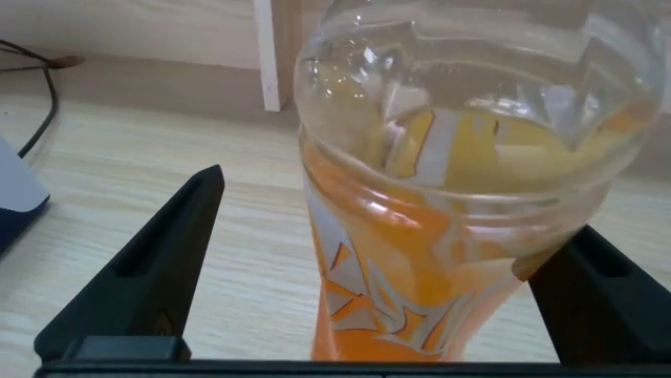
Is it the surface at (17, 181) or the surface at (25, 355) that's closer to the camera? surface at (25, 355)
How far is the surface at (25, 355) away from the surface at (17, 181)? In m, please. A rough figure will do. 0.14
